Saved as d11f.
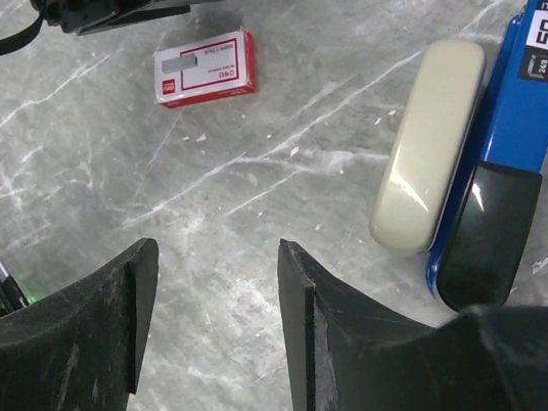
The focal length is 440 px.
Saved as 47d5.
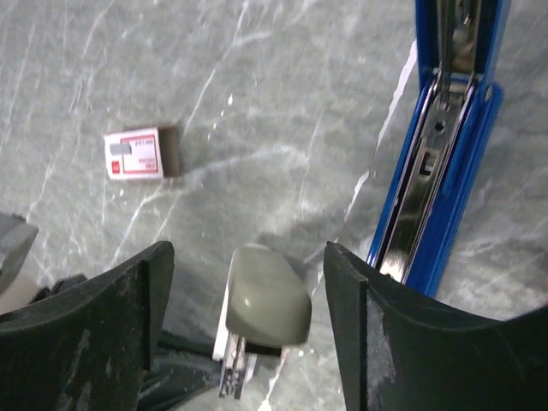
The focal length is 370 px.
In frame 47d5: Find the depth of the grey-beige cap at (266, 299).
Looks like 0.125 m.

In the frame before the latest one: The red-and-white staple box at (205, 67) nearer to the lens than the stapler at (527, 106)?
no

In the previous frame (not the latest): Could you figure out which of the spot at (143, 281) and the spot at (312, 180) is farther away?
My answer is the spot at (312, 180).

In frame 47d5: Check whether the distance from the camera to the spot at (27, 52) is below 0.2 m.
no

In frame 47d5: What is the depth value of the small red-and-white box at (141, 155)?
0.272 m from the camera.

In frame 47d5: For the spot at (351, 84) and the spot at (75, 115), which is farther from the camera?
The spot at (75, 115) lies farther out.

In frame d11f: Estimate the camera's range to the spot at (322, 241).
Looks like 0.271 m.

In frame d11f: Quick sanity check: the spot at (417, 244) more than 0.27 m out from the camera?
no

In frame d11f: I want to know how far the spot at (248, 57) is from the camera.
The spot at (248, 57) sits about 0.277 m away.

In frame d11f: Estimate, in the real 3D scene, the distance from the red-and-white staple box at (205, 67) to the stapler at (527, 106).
I get 0.183 m.

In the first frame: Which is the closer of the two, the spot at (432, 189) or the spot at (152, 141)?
It's the spot at (432, 189).

